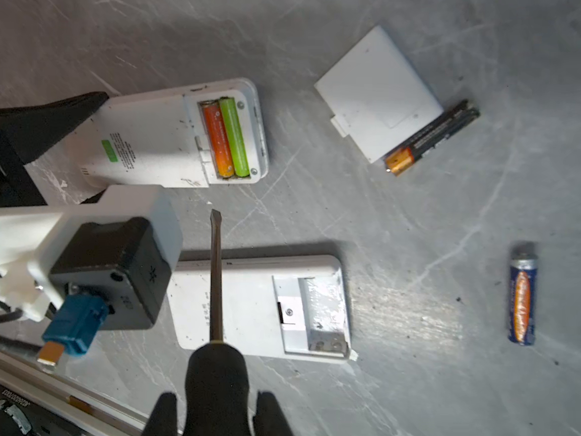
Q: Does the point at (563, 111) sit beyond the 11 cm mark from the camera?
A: yep
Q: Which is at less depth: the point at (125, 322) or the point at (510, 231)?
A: point at (125, 322)
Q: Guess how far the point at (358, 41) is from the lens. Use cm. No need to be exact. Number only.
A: 18
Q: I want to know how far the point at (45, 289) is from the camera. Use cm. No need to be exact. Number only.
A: 10
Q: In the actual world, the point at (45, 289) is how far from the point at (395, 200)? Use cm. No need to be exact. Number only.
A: 17
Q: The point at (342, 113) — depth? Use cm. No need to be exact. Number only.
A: 19
